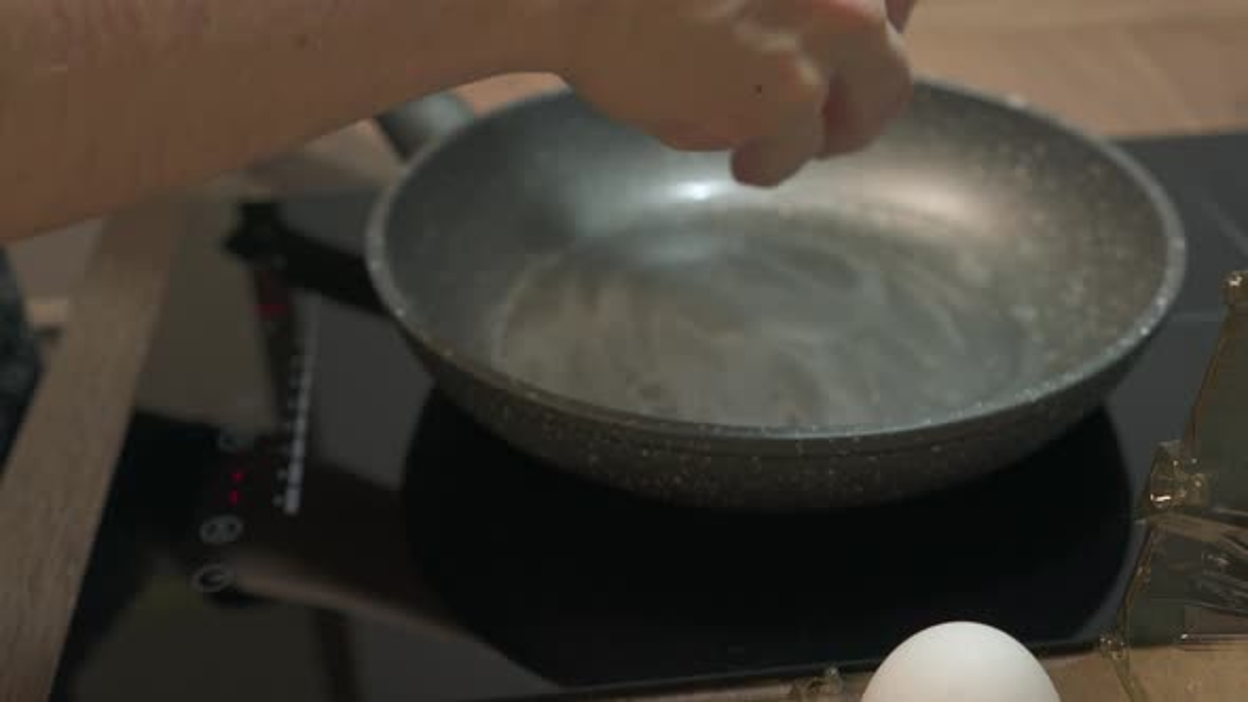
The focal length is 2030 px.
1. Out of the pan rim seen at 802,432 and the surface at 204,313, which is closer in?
Looks like the pan rim seen at 802,432.
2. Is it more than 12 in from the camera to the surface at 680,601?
yes
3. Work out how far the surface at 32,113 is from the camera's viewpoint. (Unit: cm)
It's about 54.1 cm away.
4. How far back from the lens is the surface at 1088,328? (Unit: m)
I'd estimate 0.769 m.
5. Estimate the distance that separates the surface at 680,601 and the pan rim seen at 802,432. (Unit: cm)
My estimate is 8.0 cm.
